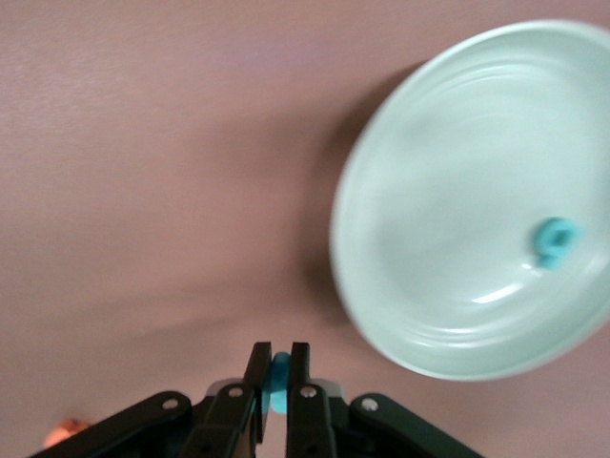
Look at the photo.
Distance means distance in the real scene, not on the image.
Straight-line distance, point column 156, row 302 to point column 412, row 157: sixteen centimetres.
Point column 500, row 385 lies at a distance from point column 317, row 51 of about twenty-six centimetres.
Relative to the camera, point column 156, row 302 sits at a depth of twenty-one centimetres.
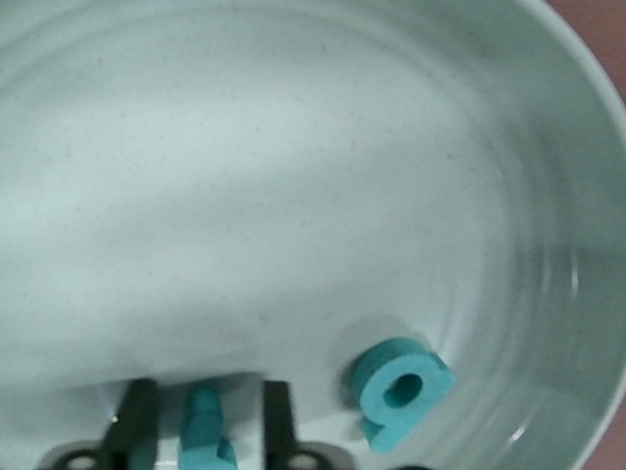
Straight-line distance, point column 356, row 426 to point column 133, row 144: ten centimetres.
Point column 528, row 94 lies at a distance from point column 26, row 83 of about eleven centimetres.
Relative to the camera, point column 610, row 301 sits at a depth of sixteen centimetres.
